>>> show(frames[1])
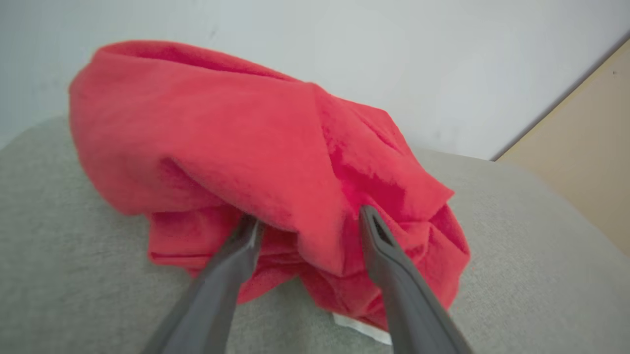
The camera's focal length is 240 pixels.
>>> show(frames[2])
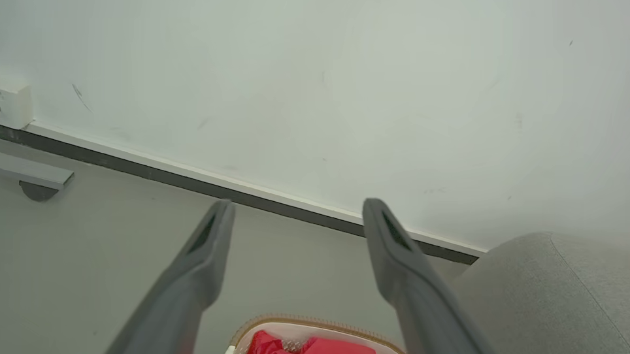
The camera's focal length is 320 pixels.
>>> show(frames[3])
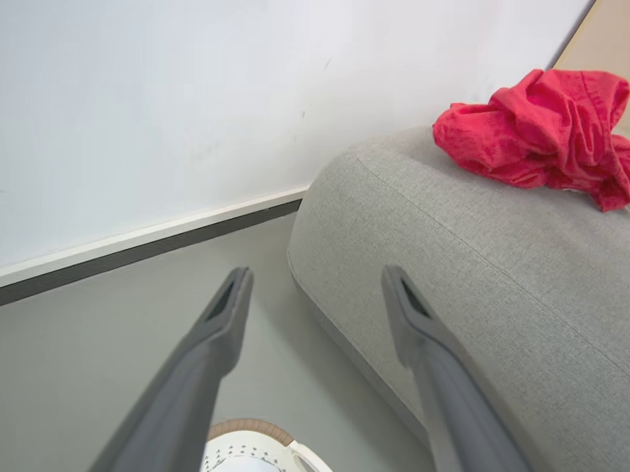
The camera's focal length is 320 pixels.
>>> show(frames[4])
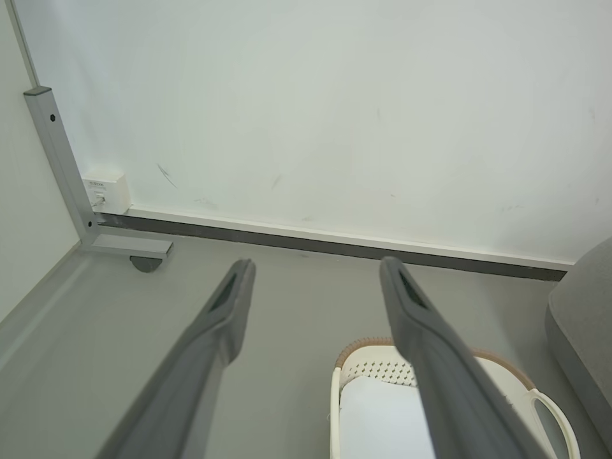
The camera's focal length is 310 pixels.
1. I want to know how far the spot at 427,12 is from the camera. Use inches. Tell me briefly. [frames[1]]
It's 16.6 inches away.
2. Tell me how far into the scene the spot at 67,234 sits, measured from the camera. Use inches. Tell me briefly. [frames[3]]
Depth: 19.0 inches.
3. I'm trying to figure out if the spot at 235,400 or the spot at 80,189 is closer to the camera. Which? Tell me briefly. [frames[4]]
Pretty sure it's the spot at 235,400.
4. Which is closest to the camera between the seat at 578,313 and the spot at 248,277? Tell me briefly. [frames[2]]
Pretty sure it's the seat at 578,313.
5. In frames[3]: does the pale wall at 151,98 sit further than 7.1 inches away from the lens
yes
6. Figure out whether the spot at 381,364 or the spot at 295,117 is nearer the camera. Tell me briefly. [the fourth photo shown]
The spot at 381,364.
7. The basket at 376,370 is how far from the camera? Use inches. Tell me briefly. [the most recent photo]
About 19.5 inches.
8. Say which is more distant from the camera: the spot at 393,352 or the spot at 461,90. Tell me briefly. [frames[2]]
I think the spot at 461,90.
